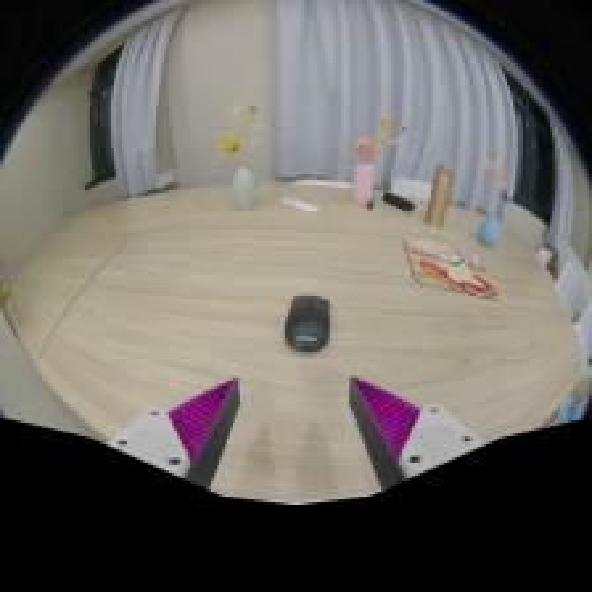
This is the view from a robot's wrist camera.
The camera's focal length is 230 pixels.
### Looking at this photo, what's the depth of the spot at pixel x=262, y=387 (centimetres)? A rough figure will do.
26

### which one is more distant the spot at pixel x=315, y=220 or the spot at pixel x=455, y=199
spot at pixel x=455, y=199

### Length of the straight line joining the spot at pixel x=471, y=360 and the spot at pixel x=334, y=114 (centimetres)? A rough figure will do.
123

